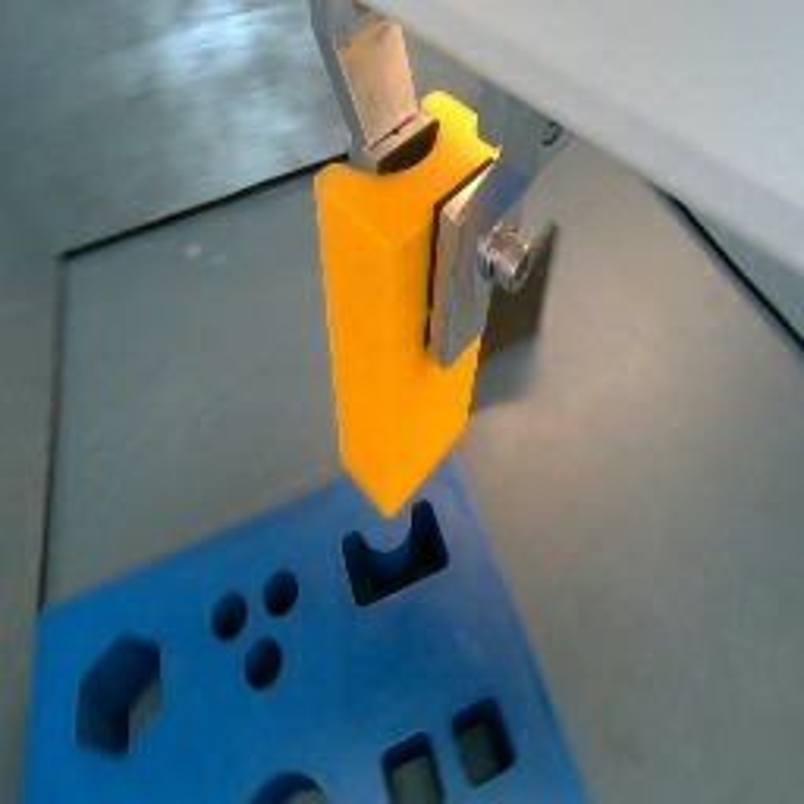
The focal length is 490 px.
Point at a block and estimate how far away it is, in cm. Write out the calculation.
Pixel: (340, 651)
Endpoints: (39, 631), (519, 631)
Size in pixels = 519 − 39 = 480 px
Real size ≈ 24.0 cm
Distance from the camera = focal length × real size ÷ size in pixels = 490 × 24.0 ÷ 480 = 24.5 cm
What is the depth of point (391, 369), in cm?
14.0
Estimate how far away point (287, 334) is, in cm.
39.5
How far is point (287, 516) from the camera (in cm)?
26.9
